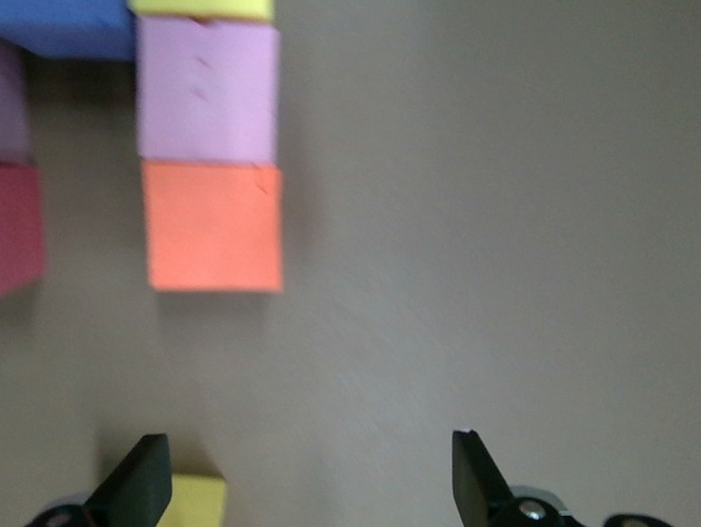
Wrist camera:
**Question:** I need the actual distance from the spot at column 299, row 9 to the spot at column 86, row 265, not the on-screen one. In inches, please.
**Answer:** About 7.5 inches.

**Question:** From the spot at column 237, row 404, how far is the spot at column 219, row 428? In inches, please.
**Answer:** About 0.7 inches, straight-line.

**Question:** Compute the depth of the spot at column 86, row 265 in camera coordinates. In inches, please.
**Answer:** I'd estimate 10.8 inches.

